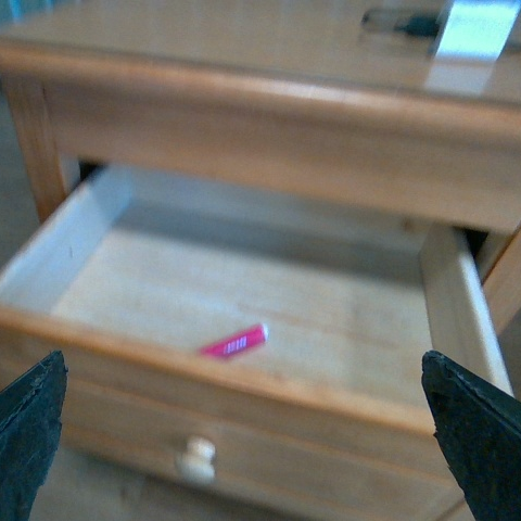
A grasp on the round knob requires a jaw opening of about 2.1 centimeters.
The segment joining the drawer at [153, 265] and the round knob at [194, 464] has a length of 22.4 centimeters.
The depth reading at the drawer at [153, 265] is 43.9 centimeters.
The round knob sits 25.3 centimeters from the camera.
